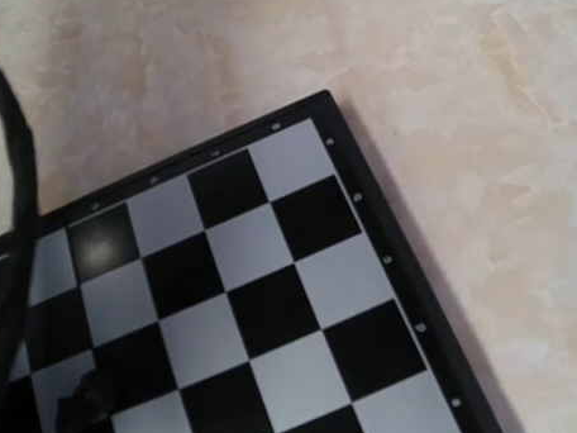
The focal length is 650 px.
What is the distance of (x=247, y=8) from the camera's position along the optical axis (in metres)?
0.361

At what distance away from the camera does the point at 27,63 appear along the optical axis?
38.2 centimetres

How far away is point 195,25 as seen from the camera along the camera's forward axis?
363 mm

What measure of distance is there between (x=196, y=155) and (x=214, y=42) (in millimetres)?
85

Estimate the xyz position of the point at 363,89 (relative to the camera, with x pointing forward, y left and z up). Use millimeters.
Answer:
(320, -38, 64)

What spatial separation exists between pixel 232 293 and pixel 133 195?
0.073m

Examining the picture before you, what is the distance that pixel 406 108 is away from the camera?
0.311 meters

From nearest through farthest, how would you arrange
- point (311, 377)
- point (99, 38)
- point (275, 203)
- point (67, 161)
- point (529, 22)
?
point (311, 377) < point (275, 203) < point (529, 22) < point (67, 161) < point (99, 38)

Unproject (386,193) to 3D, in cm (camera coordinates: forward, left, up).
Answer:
(29.4, -4.5, 1.1)

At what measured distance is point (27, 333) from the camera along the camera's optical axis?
28.3 centimetres

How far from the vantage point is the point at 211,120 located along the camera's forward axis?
33.2cm

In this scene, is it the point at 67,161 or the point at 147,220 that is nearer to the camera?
the point at 147,220

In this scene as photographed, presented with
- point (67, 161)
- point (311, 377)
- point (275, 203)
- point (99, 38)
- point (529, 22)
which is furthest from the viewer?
point (99, 38)

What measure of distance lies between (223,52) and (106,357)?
0.176 m

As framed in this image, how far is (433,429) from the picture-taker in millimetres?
231

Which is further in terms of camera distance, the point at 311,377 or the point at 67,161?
the point at 67,161

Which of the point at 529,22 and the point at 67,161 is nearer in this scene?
the point at 529,22

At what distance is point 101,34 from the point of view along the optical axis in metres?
0.377

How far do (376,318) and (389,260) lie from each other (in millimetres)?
25

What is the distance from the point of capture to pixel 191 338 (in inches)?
10.48

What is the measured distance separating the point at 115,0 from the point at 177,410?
26.1 centimetres

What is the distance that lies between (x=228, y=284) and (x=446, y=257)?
3.71 inches

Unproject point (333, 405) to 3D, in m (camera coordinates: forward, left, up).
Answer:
(0.243, -0.017, -0.072)
